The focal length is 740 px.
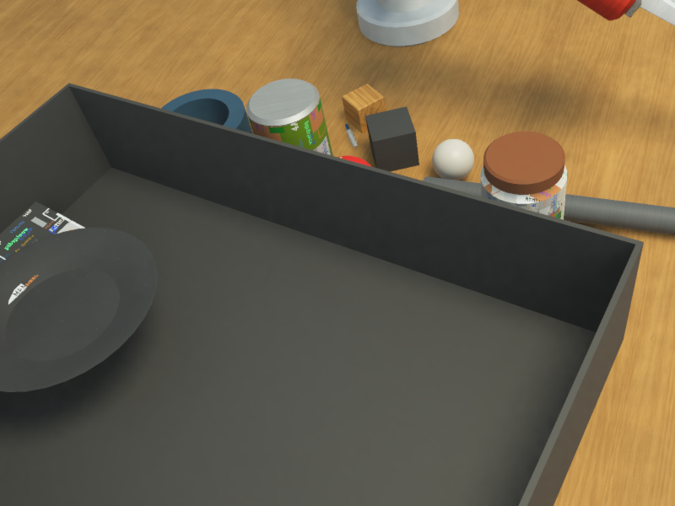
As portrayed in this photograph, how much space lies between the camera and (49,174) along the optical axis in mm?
799

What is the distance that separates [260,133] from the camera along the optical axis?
720 mm

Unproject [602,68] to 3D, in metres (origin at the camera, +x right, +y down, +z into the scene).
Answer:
(0.305, -0.213, 0.847)

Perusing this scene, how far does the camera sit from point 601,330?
476 mm

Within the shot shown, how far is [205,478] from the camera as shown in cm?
58.2

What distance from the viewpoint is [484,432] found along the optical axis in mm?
569

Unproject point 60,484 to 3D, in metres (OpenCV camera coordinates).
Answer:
(-0.226, 0.189, 0.600)

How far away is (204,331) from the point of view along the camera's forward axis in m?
0.68

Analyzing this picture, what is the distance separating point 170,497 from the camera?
0.58m

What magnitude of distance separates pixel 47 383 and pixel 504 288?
0.38m

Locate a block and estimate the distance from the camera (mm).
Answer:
(392,139), 759 mm

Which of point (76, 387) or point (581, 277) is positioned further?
point (76, 387)

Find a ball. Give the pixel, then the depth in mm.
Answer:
[453,159], 733 mm

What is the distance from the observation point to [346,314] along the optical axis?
66.8 centimetres

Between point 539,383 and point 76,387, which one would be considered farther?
point 76,387

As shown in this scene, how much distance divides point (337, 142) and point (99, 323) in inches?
13.68

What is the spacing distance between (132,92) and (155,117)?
0.27m

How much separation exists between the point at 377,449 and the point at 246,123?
41.7 centimetres

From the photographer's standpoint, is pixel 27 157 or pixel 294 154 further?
pixel 27 157
